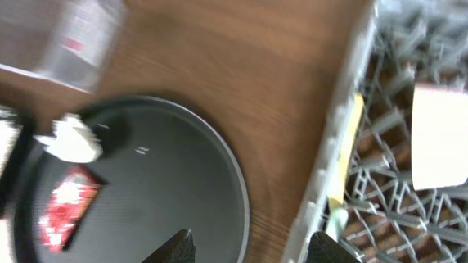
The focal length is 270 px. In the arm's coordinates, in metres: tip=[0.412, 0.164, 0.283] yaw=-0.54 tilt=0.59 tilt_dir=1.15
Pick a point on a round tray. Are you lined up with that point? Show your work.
Round tray: at (167, 169)
Where the gripper would land: (268, 202)
Offset right in the image ≈ -0.153 m
Offset up in the image ≈ 0.049 m
Image right, in the arm's axes = (cos(yaw), sin(yaw)) = (cos(-0.54), sin(-0.54)) = (0.858, -0.514)
Image up, in the arm's axes = (-sin(yaw), cos(yaw)) = (0.514, 0.858)
Move = offset right * image right + offset up * image up = -0.153 * (0.858, -0.514) + 0.049 * (0.514, 0.858) = (-0.106, 0.121) m
Goal = tip + move = (0.412, 0.164) + (-0.106, 0.121) = (0.306, 0.285) m
Length of the move = sqrt((-0.106)^2 + 0.121^2) = 0.161 m
Lined up (within 0.02 m)? 0.161 >= 0.02, so no
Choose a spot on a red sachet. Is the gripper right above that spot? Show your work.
Red sachet: at (74, 192)
Where the gripper would land: (268, 202)
Offset right in the image ≈ -0.290 m
Offset up in the image ≈ 0.013 m
Image right, in the arm's axes = (cos(yaw), sin(yaw)) = (cos(-0.54), sin(-0.54)) = (0.858, -0.514)
Image up, in the arm's axes = (-sin(yaw), cos(yaw)) = (0.514, 0.858)
Move = offset right * image right + offset up * image up = -0.290 * (0.858, -0.514) + 0.013 * (0.514, 0.858) = (-0.242, 0.160) m
Goal = tip + move = (0.412, 0.164) + (-0.242, 0.160) = (0.170, 0.324) m
Length of the move = sqrt((-0.242)^2 + 0.160^2) = 0.290 m
Lined up (within 0.02 m)? 0.290 >= 0.02, so no
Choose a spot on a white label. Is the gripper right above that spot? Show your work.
White label: at (88, 35)
Where the gripper would land: (268, 202)
Offset right in the image ≈ -0.256 m
Offset up in the image ≈ 0.237 m
Image right, in the arm's axes = (cos(yaw), sin(yaw)) = (cos(-0.54), sin(-0.54)) = (0.858, -0.514)
Image up, in the arm's axes = (-sin(yaw), cos(yaw)) = (0.514, 0.858)
Move = offset right * image right + offset up * image up = -0.256 * (0.858, -0.514) + 0.237 * (0.514, 0.858) = (-0.098, 0.335) m
Goal = tip + move = (0.412, 0.164) + (-0.098, 0.335) = (0.314, 0.499) m
Length of the move = sqrt((-0.098)^2 + 0.335^2) = 0.349 m
Lined up (within 0.02 m)? 0.349 >= 0.02, so no
